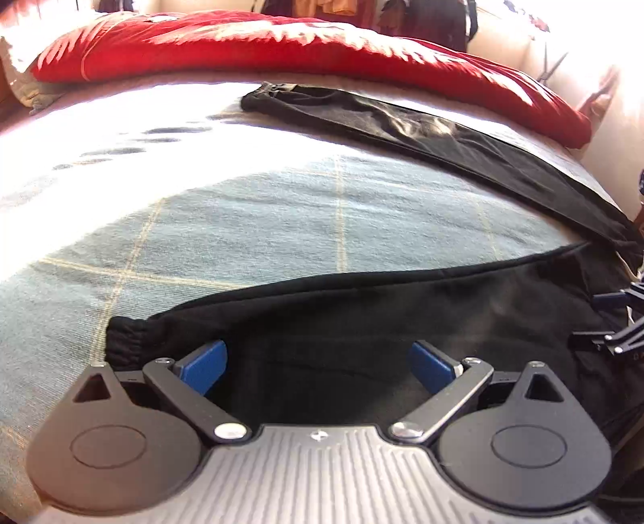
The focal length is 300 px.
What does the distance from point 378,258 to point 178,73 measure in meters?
0.644

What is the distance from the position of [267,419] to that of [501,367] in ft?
0.531

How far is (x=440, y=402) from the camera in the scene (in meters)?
0.072

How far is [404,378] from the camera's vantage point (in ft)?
0.547

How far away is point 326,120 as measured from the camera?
0.362 m

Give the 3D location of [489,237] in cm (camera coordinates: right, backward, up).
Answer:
(17.5, -27.2, 3.6)

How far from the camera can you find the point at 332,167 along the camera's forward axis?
307 mm

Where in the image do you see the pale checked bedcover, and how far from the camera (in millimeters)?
[241,225], 233 millimeters

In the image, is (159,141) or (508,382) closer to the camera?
(508,382)

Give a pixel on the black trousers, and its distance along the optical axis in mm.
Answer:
(362, 322), 184 mm

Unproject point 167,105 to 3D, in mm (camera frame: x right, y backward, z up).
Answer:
(-248, -390, 272)

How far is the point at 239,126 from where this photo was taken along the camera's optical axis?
0.351 metres

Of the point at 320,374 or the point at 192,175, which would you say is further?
the point at 192,175

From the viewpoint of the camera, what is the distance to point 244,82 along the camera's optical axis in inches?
19.30

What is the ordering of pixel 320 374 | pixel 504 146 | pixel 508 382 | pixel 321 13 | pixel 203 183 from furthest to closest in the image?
pixel 321 13 > pixel 504 146 > pixel 203 183 > pixel 320 374 > pixel 508 382

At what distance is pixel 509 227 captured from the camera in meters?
0.290

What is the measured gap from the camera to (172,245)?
0.686 ft

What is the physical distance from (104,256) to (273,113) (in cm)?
30.1

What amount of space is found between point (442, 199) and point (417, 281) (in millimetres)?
136
